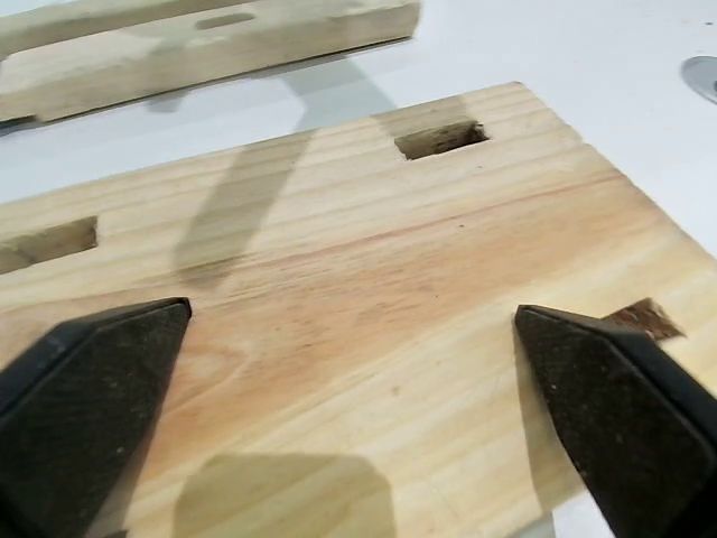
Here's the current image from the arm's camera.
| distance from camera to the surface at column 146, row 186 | 11.8 cm |
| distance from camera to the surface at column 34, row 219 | 11.1 cm |
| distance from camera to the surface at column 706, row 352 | 9.2 cm |
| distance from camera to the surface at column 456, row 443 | 8.3 cm |
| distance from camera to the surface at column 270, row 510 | 7.6 cm |
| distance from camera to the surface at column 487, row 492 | 7.8 cm |
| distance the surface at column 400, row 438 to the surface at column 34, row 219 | 13.4 cm |
